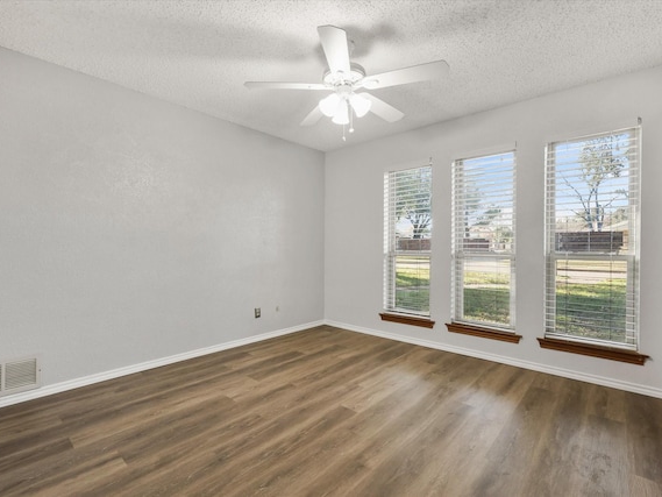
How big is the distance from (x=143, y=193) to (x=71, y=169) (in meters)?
0.60

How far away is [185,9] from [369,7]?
1.17 metres

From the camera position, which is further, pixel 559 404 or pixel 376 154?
pixel 376 154

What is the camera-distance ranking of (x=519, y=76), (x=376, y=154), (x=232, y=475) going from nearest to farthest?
1. (x=232, y=475)
2. (x=519, y=76)
3. (x=376, y=154)

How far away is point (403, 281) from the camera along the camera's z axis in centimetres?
455

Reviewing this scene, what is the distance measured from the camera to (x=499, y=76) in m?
2.99

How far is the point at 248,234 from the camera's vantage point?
13.9 feet

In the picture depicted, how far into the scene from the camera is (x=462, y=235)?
13.1ft

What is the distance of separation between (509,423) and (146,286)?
3305 mm

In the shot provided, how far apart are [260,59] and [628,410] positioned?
154 inches

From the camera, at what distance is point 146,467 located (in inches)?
72.4

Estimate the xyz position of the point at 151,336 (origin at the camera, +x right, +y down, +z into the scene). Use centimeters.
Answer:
(-180, 89, 330)

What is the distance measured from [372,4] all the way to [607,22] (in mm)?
1588

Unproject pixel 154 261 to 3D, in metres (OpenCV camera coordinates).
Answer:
(-1.79, 0.13, 3.32)

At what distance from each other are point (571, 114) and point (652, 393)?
2.50m

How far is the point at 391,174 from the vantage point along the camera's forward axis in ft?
15.2

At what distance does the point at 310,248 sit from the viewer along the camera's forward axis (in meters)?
5.08

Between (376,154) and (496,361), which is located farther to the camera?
(376,154)

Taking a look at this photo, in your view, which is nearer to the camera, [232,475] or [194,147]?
[232,475]

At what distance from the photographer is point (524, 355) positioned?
3498mm

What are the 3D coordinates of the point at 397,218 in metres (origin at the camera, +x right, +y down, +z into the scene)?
(0.89, -0.41, 4.62)

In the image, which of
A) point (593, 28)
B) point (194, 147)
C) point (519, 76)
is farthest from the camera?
point (194, 147)

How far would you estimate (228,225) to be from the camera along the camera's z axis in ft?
13.1
